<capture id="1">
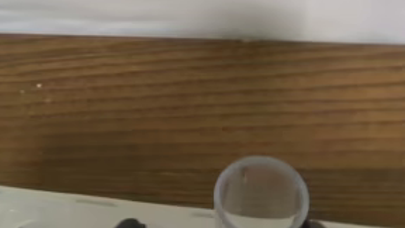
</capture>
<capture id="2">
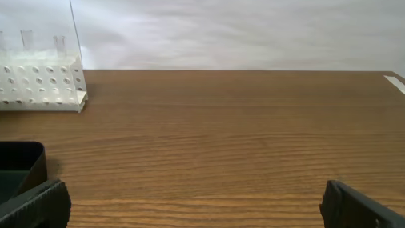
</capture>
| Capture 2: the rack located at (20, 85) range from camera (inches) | 16.7 |
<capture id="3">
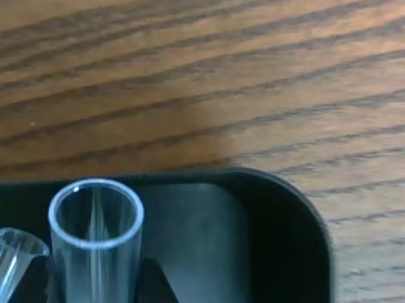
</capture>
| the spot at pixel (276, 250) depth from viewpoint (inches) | 5.5 |
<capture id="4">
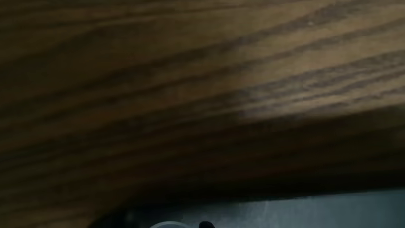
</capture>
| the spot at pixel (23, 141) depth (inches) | 5.4 |
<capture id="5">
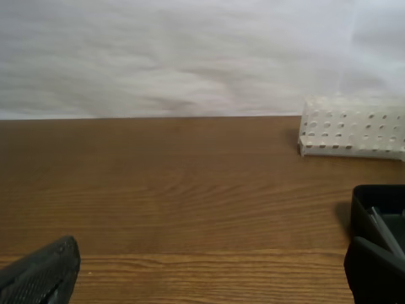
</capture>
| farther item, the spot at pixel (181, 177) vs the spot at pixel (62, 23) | spot at pixel (62, 23) |
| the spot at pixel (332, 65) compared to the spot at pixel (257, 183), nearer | spot at pixel (257, 183) |
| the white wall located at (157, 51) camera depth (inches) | 22.4 |
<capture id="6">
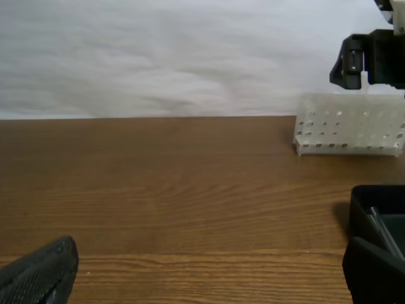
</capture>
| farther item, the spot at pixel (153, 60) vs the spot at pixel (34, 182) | spot at pixel (153, 60) |
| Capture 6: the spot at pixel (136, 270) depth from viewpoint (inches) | 11.3 |
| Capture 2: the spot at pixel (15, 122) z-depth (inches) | 16.4 |
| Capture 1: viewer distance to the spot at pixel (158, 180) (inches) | 9.0 |
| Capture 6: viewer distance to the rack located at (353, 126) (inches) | 17.6 |
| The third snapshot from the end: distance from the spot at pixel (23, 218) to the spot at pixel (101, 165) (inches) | 1.7 |
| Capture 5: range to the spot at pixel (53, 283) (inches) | 3.4 |
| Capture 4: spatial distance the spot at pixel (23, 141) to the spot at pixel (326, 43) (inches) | 5.5 |
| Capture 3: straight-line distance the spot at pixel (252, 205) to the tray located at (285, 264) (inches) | 0.8 |
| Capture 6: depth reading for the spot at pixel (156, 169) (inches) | 17.8 |
